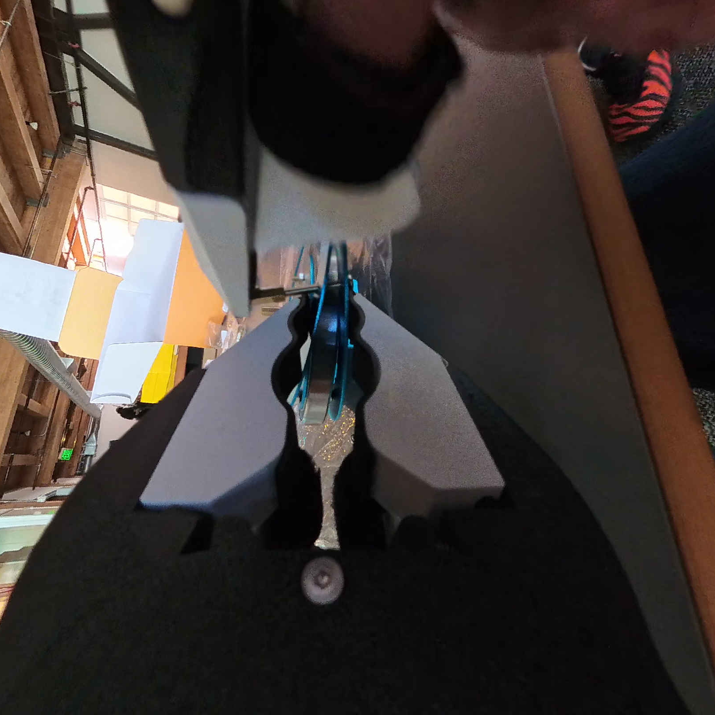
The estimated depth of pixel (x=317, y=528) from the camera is 8.0 in.
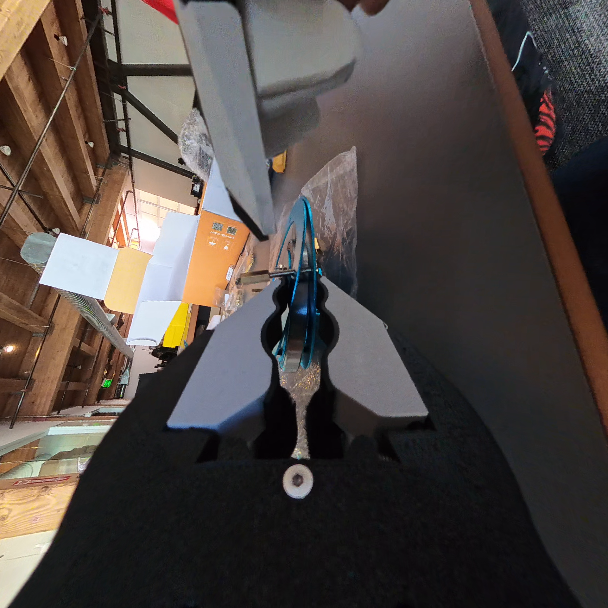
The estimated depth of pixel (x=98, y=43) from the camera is 195.2 in.
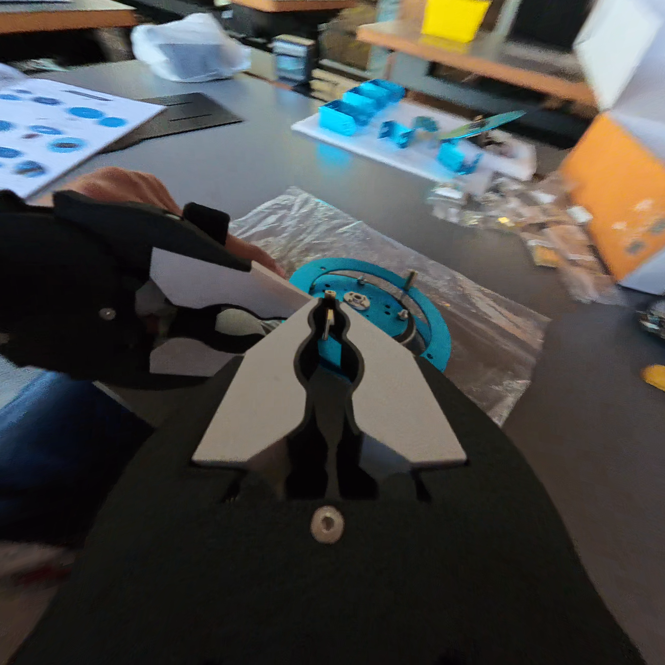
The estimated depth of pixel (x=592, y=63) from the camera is 18.5 in.
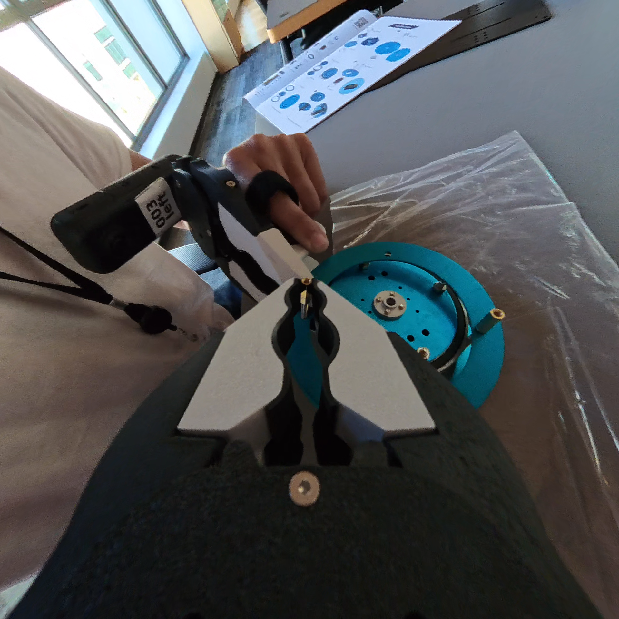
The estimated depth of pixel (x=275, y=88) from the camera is 20.4 in.
